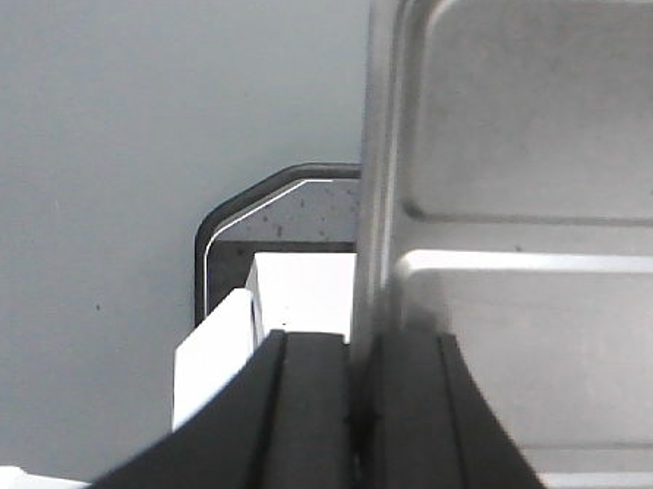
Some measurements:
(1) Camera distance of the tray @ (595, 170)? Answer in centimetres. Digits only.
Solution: 12.6
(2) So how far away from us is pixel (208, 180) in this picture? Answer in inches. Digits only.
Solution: 38.6
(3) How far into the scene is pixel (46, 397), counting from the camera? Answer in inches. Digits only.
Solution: 38.7
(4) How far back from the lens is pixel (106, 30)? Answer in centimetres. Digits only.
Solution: 92.4
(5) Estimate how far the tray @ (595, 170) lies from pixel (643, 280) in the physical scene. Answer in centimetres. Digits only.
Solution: 2.6
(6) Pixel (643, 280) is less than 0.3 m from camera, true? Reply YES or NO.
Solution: YES
